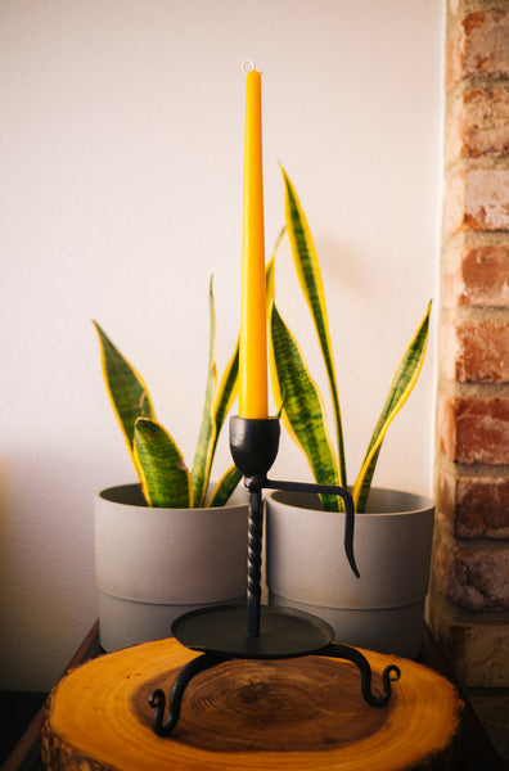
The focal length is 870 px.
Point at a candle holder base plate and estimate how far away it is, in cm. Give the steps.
Pixel: (258, 646)
Opposite edges: (172, 630), (333, 635)
Apparent size = √((333 − 172)² + (635 − 630)²) = 161 px
Real size ≈ 12.3 cm
Distance = focal length × real size ÷ apparent size = 870 × 12.3 ÷ 161 = 66.5 cm
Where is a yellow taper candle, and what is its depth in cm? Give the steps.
Pixel: (252, 264)
Opposite edges: (252, 66), (252, 415)
Apparent size = 415 − 66 = 349 px
Real size ≈ 25.9 cm
Distance = focal length × real size ÷ apparent size = 870 × 25.9 ÷ 349 = 64.6 cm
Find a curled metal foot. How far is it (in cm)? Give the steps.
Pixel: (178, 694)
Opposite edges: (152, 727), (208, 653)
Apparent size = √((208 − 152)² + (727 − 653)²) = 93 px
Real size ≈ 6.8 cm
Distance = focal length × real size ÷ apparent size = 870 × 6.8 ÷ 93 = 63.6 cm
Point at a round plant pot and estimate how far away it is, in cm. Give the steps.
Pixel: (377, 560)
Opposite edges: (266, 521), (423, 603)
Apparent size = √((423 − 266)² + (603 − 521)²) = 177 px
Real size ≈ 16.7 cm
Distance = focal length × real size ÷ apparent size = 870 × 16.7 ÷ 177 = 82.1 cm
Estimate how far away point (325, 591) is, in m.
0.82
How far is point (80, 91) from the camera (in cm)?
107.6
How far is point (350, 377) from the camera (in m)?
1.07
